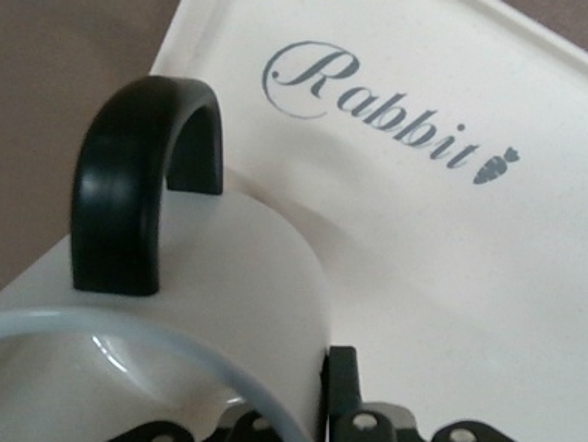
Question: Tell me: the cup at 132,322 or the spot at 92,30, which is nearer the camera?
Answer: The cup at 132,322.

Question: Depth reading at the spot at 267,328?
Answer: About 4.8 inches.

